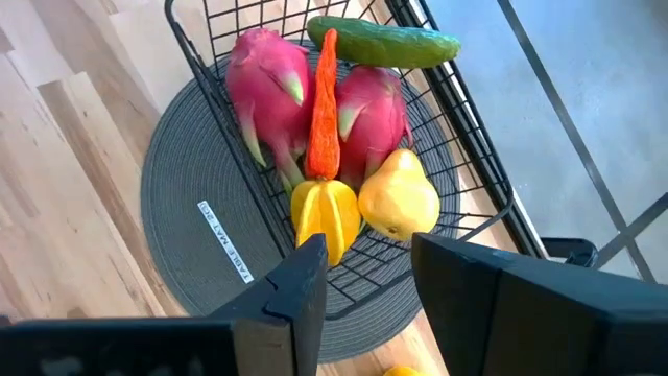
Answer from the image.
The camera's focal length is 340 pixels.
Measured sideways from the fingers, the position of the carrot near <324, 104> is 3 centimeters left.
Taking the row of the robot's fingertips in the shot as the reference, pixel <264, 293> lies below it.
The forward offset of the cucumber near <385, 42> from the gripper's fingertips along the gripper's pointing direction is 27 centimeters.
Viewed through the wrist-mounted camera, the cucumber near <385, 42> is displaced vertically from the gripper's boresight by 7 centimeters up.
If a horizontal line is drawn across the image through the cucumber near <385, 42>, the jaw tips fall below it.
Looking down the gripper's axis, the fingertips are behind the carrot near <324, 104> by 23 centimeters.
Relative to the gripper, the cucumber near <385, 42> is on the right.
